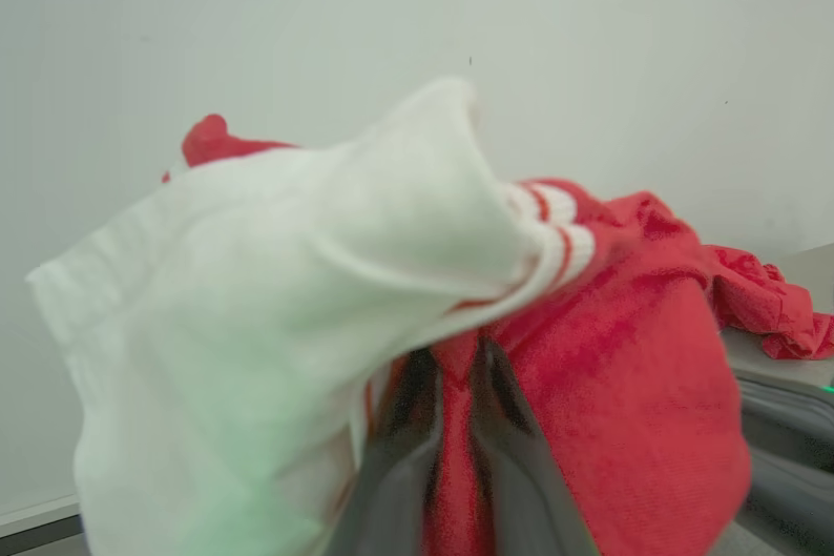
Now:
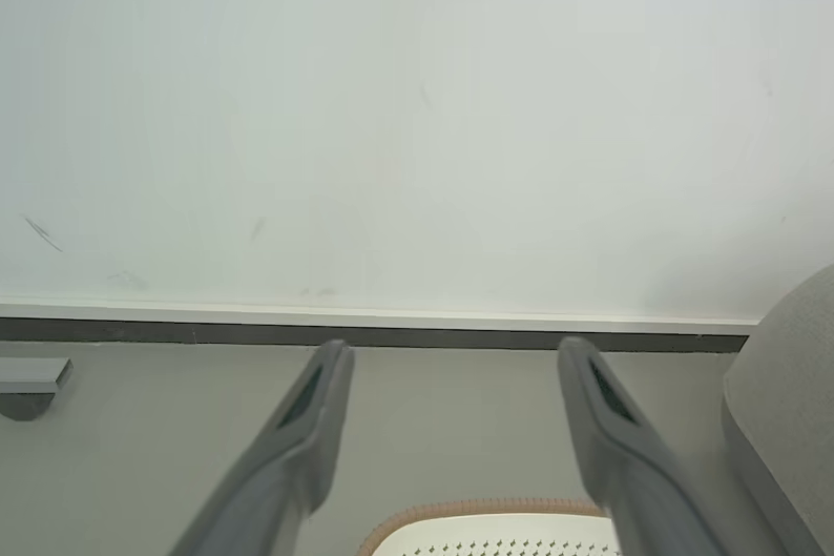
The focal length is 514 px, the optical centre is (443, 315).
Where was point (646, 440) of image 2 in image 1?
on the gripper
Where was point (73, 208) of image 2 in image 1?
out of view
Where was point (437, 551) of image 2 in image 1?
out of view
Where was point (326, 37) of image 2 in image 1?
[16, 256]
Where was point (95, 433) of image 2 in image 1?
out of view
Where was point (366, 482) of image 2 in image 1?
out of view
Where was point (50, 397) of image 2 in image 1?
out of view
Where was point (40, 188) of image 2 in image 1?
out of view
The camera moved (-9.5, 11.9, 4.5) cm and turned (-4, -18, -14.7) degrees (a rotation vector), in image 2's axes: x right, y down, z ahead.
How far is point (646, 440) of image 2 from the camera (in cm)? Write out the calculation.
In image 1: it moves with the camera, so can't triangulate
Estimated depth ≈ 7.7 cm
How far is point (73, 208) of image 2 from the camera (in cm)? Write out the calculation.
In image 1: out of view, so can't triangulate
Estimated depth ≈ 62.9 cm
